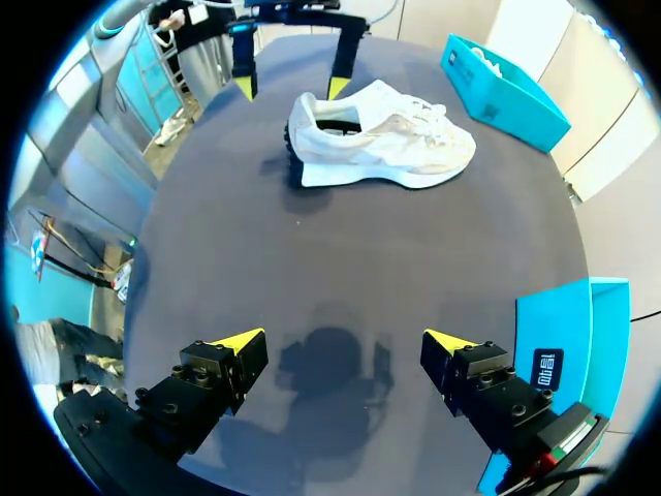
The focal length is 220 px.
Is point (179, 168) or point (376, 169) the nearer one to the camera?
point (376, 169)

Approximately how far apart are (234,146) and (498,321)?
20.21 inches

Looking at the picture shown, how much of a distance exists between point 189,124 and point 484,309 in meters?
2.419

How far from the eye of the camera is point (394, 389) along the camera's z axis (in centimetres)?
21.9

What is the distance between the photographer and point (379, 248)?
0.886ft

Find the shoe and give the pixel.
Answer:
(398, 144)

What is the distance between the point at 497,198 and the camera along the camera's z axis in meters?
0.304

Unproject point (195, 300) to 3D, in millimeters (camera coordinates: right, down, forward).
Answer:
(-203, 63, 241)

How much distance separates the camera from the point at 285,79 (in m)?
0.397

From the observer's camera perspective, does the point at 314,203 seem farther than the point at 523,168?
No

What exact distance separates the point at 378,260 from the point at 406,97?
8.73 inches

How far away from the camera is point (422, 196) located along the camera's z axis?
0.296 m

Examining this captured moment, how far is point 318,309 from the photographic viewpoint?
24.6 centimetres

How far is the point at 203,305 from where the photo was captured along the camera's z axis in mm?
240

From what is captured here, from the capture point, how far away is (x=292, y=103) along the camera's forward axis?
0.358 metres

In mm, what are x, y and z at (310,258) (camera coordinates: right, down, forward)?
(-42, 6, 263)

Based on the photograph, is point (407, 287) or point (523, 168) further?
point (523, 168)

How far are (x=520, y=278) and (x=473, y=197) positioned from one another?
0.153 meters
